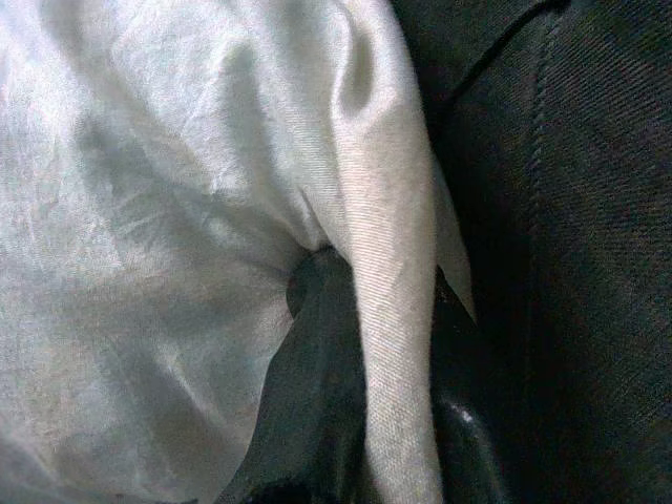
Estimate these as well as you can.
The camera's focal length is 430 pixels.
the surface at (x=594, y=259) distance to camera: 8.7 cm
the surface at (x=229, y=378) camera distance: 9.2 cm
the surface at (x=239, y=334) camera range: 9.1 cm
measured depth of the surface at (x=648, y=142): 7.2 cm
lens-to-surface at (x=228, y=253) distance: 8.9 cm
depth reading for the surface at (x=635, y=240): 7.7 cm
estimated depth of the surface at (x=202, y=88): 8.0 cm
